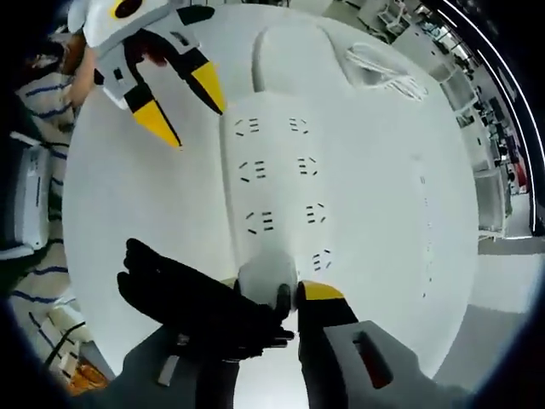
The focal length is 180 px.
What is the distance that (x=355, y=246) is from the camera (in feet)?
0.654

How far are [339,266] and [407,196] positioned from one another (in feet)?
0.545

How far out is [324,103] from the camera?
0.217m

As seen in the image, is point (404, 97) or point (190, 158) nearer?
point (190, 158)

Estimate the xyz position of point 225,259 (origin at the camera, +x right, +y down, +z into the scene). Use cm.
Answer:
(-4.6, 5.6, 17.1)

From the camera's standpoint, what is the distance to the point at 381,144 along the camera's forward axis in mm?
226

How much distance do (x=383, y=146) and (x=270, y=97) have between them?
0.603 feet

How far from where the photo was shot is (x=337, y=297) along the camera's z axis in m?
0.084

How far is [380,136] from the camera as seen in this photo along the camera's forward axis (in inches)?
8.96

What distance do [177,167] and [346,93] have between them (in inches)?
10.23

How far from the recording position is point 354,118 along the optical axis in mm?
221

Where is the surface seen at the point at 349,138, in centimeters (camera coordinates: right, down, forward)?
(10.5, -8.8, 21.5)

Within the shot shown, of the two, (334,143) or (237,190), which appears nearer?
(237,190)

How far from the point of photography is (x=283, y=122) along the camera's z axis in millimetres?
170

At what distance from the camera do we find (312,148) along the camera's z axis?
179 millimetres

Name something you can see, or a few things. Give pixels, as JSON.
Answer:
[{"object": "charger", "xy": [266, 280]}]

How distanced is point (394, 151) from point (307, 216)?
7.93 inches
